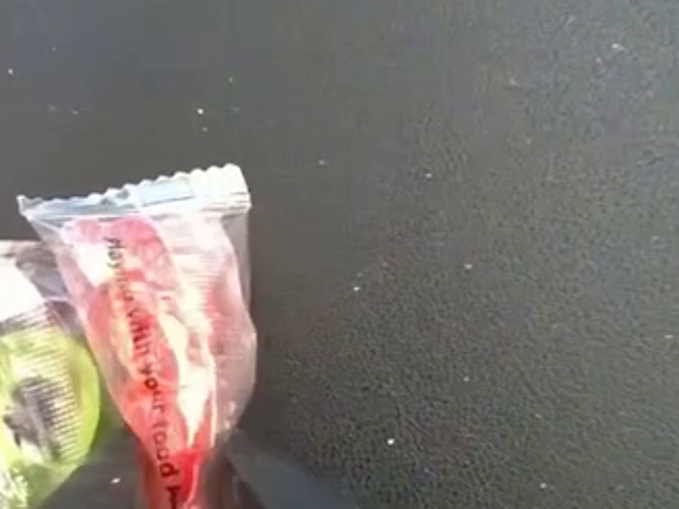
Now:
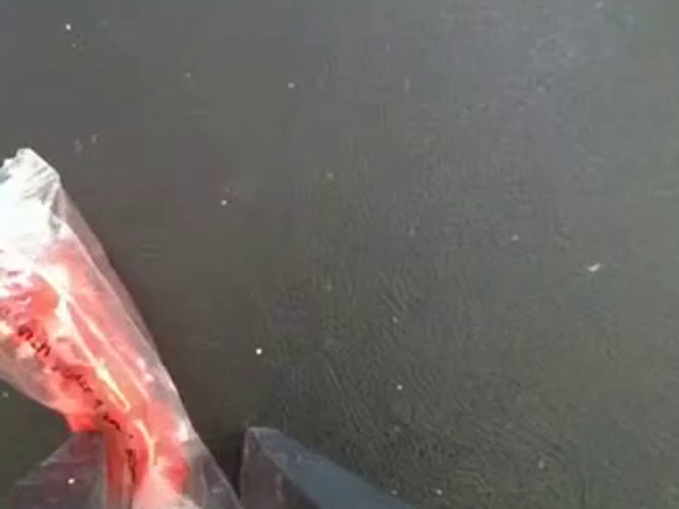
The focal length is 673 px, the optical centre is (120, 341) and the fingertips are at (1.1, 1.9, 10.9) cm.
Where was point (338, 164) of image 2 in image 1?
[478, 255]
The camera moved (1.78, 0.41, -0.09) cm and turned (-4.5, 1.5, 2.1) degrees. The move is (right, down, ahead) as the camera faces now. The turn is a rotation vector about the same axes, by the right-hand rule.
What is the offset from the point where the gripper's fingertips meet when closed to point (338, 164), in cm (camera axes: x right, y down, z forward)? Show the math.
Same point in image 1: (478, 255)
Lens distortion: small
Without the rotation = (478, 255) rotated by (4.5, -1.5, -2.1) degrees = (456, 189)
Shift in x = 456 − 338 = 118 px
Pixels from centre = 456 − 120 = 336 px
Depth = (focal length × move right − pixels from centre × move ahead) / shift = (673 × 1.78 − 336 × (-0.09)) / 118 = (1197.94 − (-30.24)) / 118 = 1228.18 / 118 = 10.4 cm
Right of the camera = (x − centre x) × depth / focal length = (338 − 120) × 10.4 / 673 = 3.4 cm
Down from the camera = (y − centre y) × depth / focal length = (164 − 341) × 10.4 / 673 = -2.7 cm
From the fingertips = (right, down, depth) − fingertips = (3.4, -2.7, 10.4) − (1.1, 1.9, 10.9) = (2.3, -4.6, -0.5) cm
Would the fingertips close on that exact spot? no
